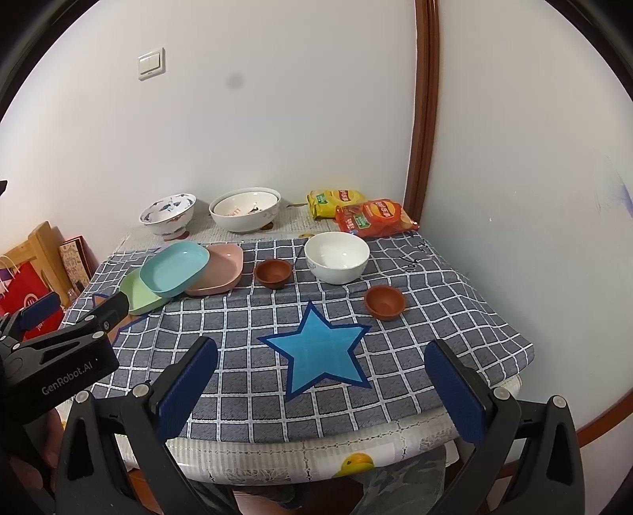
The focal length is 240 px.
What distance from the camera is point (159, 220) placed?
55.7 cm

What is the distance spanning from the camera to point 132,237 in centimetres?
54.4

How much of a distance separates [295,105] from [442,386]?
64.8 cm

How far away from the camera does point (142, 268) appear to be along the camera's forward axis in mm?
362

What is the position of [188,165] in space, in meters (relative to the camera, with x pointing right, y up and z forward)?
(-0.350, 0.273, 0.536)

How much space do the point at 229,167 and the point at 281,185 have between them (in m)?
0.15

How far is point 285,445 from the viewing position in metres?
0.22

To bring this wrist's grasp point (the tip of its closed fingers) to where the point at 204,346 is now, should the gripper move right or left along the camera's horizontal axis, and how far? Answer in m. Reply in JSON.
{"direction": "left", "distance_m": 0.051}

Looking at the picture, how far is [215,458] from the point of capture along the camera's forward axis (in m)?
0.19

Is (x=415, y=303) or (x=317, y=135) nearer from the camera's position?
(x=415, y=303)

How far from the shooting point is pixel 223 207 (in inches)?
22.88

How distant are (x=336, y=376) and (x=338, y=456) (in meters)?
0.10

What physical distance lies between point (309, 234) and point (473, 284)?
1.360 ft

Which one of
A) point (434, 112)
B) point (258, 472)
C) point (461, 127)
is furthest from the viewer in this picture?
point (434, 112)

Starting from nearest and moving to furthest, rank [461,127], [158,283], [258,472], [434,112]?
1. [258,472]
2. [158,283]
3. [461,127]
4. [434,112]

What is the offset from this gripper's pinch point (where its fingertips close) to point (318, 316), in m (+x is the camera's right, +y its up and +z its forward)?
(-0.005, -0.034, 0.232)

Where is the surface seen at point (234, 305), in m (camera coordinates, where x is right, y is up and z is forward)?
(-0.136, -0.057, 0.366)

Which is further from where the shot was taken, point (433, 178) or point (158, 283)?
point (433, 178)

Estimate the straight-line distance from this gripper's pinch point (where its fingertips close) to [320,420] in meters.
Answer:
0.17

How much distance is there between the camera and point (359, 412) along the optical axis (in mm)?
246

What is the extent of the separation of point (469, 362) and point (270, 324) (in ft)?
0.97

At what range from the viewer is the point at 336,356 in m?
0.31

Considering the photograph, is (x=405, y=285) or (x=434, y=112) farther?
(x=434, y=112)

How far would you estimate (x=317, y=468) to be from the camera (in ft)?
0.65

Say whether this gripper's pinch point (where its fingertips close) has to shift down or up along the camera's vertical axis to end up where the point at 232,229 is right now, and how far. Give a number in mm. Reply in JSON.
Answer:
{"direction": "up", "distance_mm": 126}

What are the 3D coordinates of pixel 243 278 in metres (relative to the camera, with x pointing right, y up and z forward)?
(-0.140, -0.017, 0.425)

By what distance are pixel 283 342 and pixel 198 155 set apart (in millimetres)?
521
